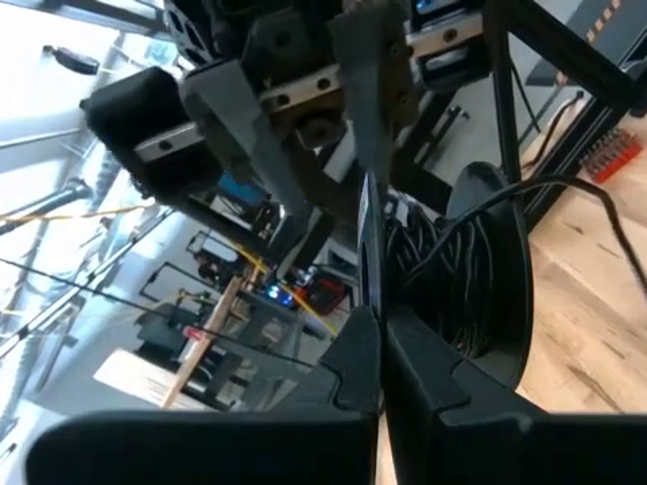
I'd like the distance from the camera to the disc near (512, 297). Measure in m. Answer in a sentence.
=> In camera coordinates, the disc near (512, 297) has a depth of 0.128m.
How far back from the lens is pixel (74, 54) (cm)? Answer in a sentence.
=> Along the camera's viewing axis, pixel (74, 54) is 352.6cm out.
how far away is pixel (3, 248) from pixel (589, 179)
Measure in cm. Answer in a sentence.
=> A string stretched from pixel (589, 179) to pixel (3, 248) would measure 440.2cm.
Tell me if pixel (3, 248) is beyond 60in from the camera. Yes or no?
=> Yes
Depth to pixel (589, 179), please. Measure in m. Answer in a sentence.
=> Seen from the camera, pixel (589, 179) lies at a depth of 0.594m.
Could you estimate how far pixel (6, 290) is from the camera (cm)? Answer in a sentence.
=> Relative to the camera, pixel (6, 290) sits at a depth of 406.1cm.
